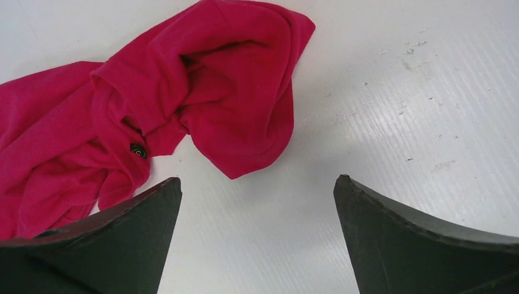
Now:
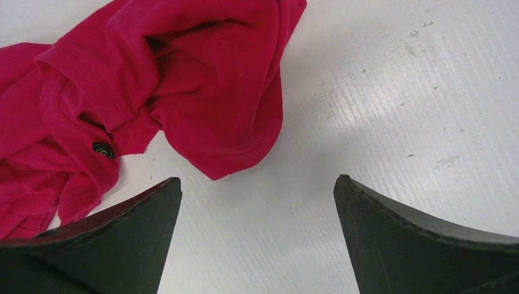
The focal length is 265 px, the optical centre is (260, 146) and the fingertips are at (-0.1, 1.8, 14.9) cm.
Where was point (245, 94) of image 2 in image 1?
[261, 102]
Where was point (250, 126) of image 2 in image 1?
[264, 130]
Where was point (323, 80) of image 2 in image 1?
[329, 92]
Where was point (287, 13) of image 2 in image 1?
[298, 35]
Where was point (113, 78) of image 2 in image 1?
[151, 89]
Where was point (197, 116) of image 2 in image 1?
[220, 121]
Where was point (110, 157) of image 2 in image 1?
[143, 156]
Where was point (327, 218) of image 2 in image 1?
[333, 217]
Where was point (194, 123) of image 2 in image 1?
[216, 127]
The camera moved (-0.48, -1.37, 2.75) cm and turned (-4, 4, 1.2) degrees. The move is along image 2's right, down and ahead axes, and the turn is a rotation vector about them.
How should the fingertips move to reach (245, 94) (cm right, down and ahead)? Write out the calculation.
In image 1: (261, 102)
Lens distortion: small
Without the rotation = (261, 102) rotated by (4, -4, -1.2) degrees = (241, 83)
Parallax in y = 83 − 94 = -11 px
Pixels from centre = 83 − 146 = -63 px
Depth = (focal length × move down − pixels from centre × move ahead) / parallax = (265 × (-1.37) − (-63) × 2.75) / (-11) = (-363.05 − (-173.25)) / (-11) = -189.8 / (-11) = 17.3 cm
Right of the camera = (x − centre x) × depth / focal length = (245 − 260) × 17.3 / 265 = -1.0 cm
Down from the camera = (y − centre y) × depth / focal length = (94 − 146) × 17.3 / 265 = -3.4 cm
From the fingertips = (right, down, depth) − fingertips = (-1.0, -3.4, 17.3) − (-0.1, 1.8, 14.9) = (-0.9, -5.2, 2.4) cm
Would the fingertips close on that exact spot? no
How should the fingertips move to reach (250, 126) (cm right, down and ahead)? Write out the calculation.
In image 1: (264, 130)
Lens distortion: small
Without the rotation = (264, 130) rotated by (4, -4, -1.2) degrees = (245, 111)
Parallax in y = 111 − 126 = -15 px
Pixels from centre = 111 − 146 = -35 px
Depth = (focal length × move down − pixels from centre × move ahead) / parallax = (265 × (-1.37) − (-35) × 2.75) / (-15) = (-363.05 − (-96.25)) / (-15) = -266.8 / (-15) = 17.8 cm
Right of the camera = (x − centre x) × depth / focal length = (250 − 260) × 17.8 / 265 = -0.7 cm
Down from the camera = (y − centre y) × depth / focal length = (126 − 146) × 17.8 / 265 = -1.3 cm
From the fingertips = (right, down, depth) − fingertips = (-0.7, -1.3, 17.8) − (-0.1, 1.8, 14.9) = (-0.6, -3.1, 2.9) cm
Would the fingertips close on that exact spot? no
